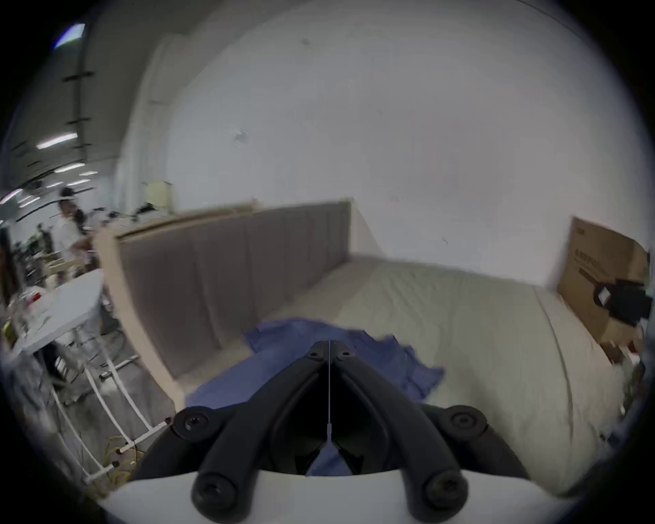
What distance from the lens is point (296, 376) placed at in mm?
75

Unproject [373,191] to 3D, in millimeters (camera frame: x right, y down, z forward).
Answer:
(277, -429, 1102)

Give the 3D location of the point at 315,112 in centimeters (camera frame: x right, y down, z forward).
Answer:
(-8.8, -103.9, 108.0)

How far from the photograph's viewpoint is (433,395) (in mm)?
316

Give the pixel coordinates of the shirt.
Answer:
[283,336]

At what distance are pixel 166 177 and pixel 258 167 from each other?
8.099 feet

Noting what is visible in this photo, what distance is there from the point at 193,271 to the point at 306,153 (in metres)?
1.158

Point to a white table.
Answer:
[54, 308]

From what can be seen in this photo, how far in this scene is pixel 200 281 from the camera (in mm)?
398

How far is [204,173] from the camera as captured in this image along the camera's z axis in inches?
71.85

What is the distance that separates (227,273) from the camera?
0.469 metres

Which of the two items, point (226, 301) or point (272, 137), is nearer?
point (226, 301)

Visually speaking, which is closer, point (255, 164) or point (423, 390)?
point (423, 390)

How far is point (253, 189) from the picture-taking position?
60.50 inches

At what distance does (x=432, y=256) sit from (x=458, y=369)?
808mm

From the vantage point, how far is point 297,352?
1.489 ft

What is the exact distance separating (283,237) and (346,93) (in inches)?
42.93

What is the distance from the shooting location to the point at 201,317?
1.344 feet

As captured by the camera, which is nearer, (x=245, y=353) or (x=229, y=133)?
(x=245, y=353)
